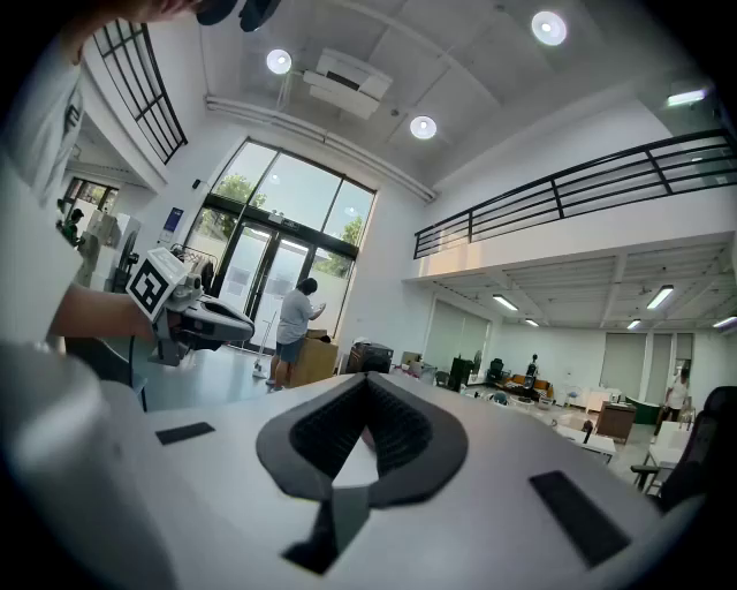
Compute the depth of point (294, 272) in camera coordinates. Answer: 3.36 m.
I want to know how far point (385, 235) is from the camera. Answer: 3.96 m.
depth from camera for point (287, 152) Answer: 3.30 m.
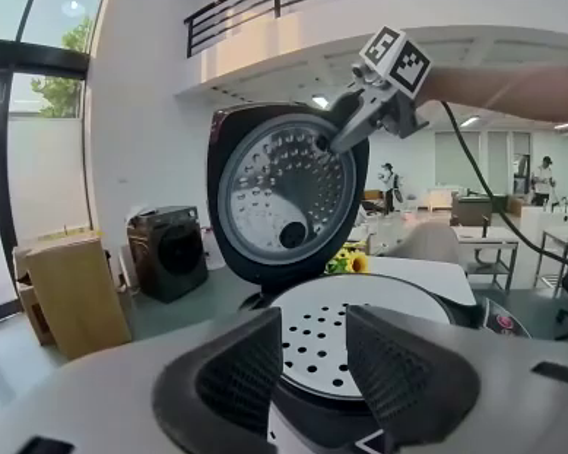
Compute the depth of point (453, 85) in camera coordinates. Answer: 0.23 m.
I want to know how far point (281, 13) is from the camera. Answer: 1.87 m.
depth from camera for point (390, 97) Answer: 0.24 m.
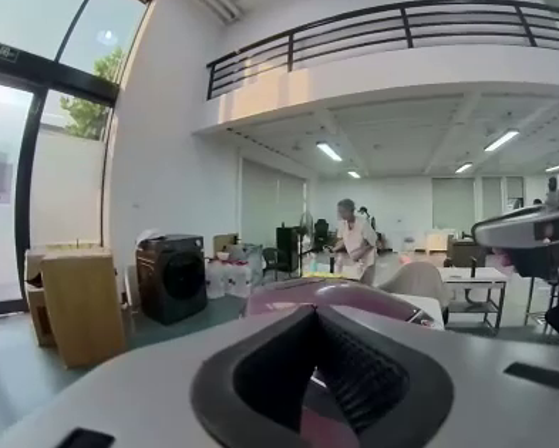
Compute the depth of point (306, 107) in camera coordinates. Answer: 2.28 m.
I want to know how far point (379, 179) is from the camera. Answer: 5.48 m.
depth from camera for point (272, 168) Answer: 5.16 m.
